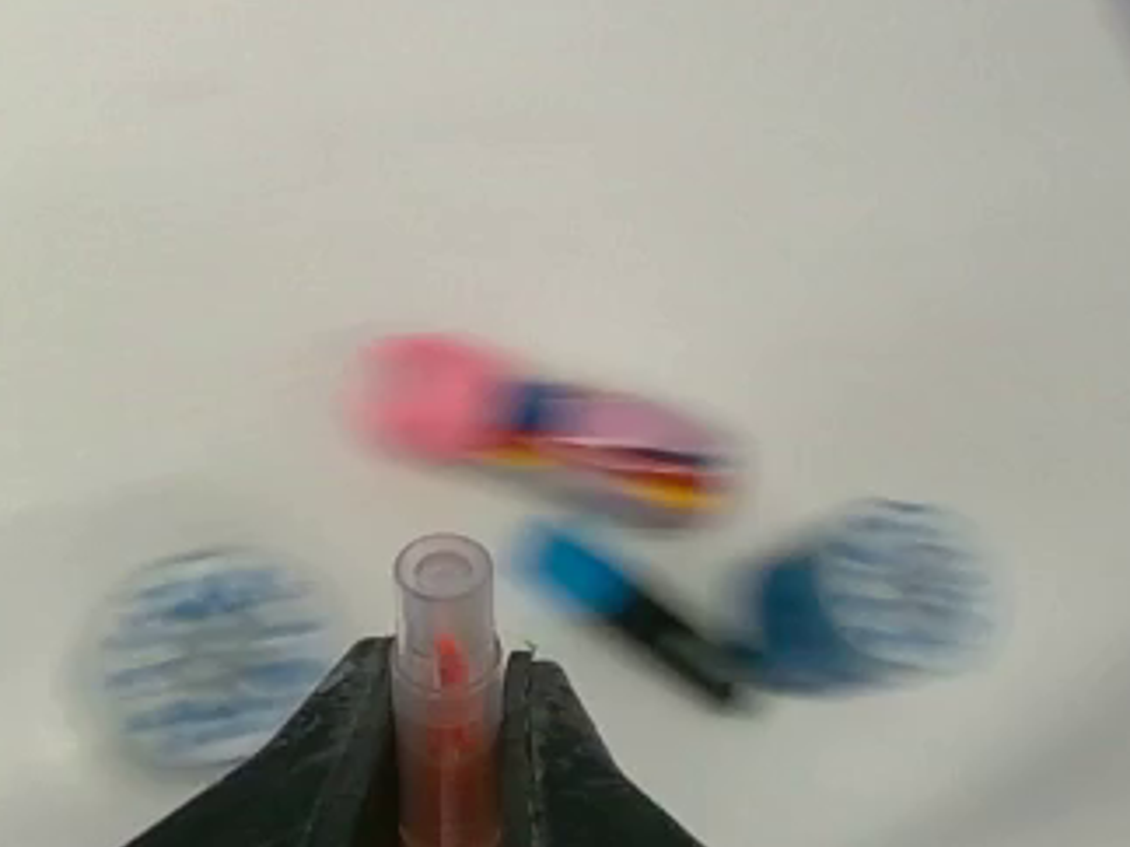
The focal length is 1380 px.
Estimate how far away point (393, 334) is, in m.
0.503
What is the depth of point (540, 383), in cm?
47.9
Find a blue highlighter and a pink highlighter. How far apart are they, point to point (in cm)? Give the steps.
Blue highlighter: at (561, 558), depth: about 50.5 cm
Pink highlighter: at (435, 393), depth: about 48.3 cm
Difference in the image plane: about 7.3 cm
Depth difference = 50.5 - 48.3 = 2.2 cm
Total distance = sqrt(difference in the image plane^2 + depth difference^2) = sqrt(7.3^2 + 2.2^2) = 7.6 cm
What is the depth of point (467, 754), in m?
0.128
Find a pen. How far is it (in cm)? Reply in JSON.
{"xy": [446, 761], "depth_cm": 12.8}
